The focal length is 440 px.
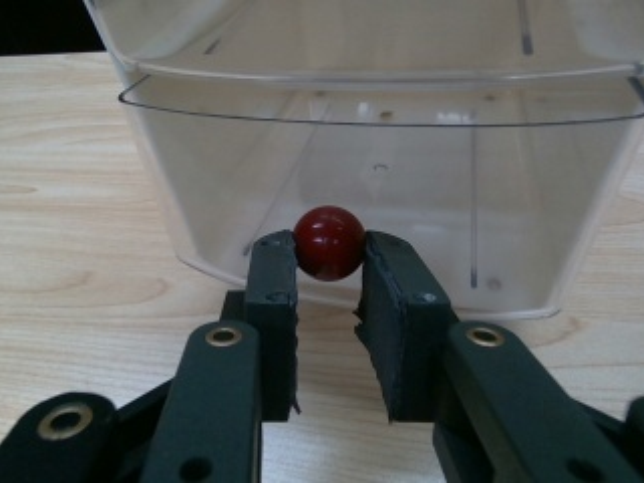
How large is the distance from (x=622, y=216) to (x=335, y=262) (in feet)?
0.54

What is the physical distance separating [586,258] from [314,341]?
11.8 centimetres

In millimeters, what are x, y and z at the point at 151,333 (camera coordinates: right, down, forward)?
(-72, 39, 181)

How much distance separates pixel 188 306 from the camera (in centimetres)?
18.8

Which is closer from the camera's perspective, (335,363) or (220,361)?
(220,361)

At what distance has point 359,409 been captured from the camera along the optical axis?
0.502 ft

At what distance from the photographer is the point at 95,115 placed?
1.026 ft

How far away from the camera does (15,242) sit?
8.96 inches

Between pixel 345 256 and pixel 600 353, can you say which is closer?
pixel 345 256

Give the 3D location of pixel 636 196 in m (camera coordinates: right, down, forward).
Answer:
(0.144, -0.021, 0.209)

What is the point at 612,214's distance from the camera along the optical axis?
20.3 centimetres

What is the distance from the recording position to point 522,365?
66mm

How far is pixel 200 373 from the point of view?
0.200 feet

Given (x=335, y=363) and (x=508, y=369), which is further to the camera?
(x=335, y=363)

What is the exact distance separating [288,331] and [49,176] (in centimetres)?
26.0

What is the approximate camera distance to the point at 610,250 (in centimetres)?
19.0

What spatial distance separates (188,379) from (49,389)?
0.15 metres

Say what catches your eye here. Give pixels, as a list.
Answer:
- clear drawer (391, 192)
